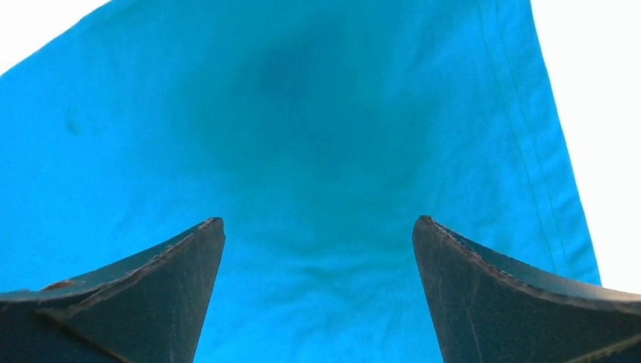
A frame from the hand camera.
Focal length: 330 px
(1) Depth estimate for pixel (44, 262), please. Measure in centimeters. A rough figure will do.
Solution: It's about 23 cm away.
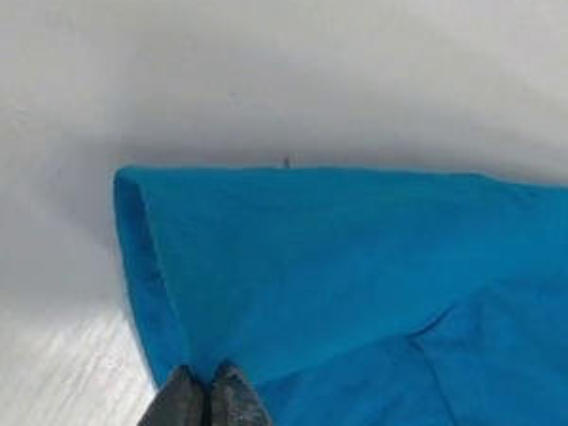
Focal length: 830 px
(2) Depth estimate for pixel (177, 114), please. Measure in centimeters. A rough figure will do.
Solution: It's about 27 cm away.
